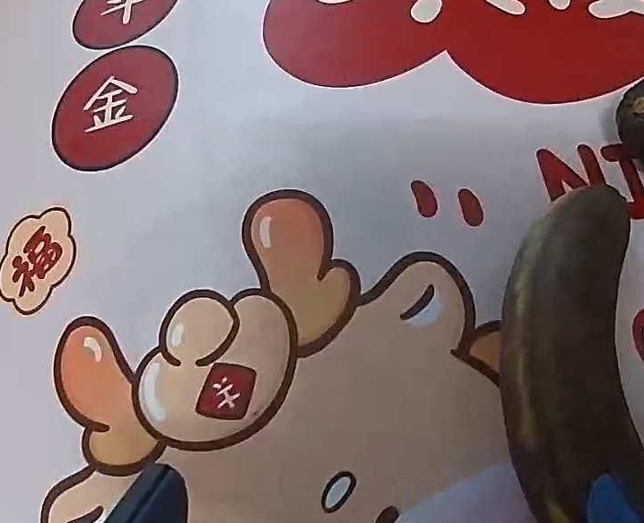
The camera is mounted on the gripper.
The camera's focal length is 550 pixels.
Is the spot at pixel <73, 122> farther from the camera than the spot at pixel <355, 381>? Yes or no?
yes

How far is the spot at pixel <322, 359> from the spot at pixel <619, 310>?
9.2cm

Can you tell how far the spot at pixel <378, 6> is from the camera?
21.3cm

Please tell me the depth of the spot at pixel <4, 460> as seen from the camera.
15.0cm

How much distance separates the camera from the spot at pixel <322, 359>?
15.4cm

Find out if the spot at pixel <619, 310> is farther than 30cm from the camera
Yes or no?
no

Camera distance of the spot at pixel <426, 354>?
15.2cm

